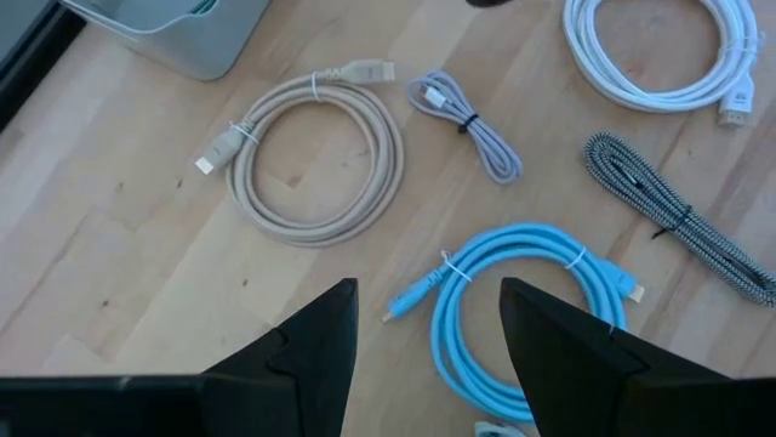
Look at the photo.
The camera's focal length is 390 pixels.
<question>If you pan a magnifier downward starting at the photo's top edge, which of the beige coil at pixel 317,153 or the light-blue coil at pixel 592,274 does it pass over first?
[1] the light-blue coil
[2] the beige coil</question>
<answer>2</answer>
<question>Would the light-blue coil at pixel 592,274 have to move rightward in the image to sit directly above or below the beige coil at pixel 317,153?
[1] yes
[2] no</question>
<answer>2</answer>
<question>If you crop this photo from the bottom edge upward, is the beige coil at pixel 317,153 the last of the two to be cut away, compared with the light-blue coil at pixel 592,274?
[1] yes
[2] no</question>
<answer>1</answer>
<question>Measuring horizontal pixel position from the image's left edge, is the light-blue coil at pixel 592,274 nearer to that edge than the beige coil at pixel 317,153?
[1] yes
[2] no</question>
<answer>2</answer>
